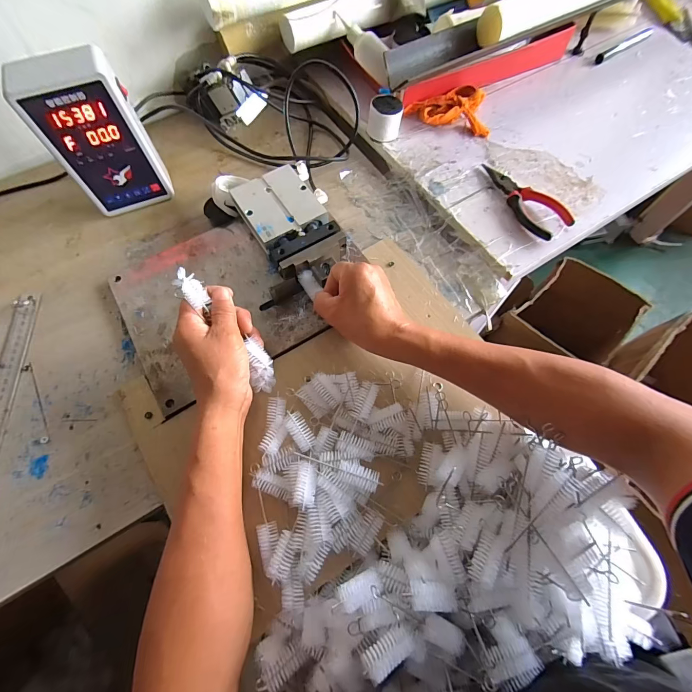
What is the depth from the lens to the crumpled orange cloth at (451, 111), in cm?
57.9
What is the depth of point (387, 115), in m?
0.527
